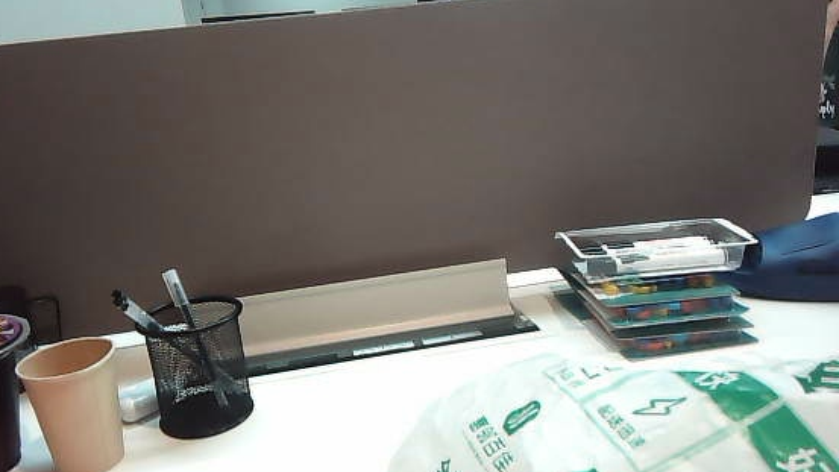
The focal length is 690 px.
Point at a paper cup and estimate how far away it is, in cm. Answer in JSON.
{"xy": [69, 377], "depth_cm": 50.9}
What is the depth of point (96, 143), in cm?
71.9
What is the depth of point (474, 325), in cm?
75.7
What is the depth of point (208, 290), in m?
0.781
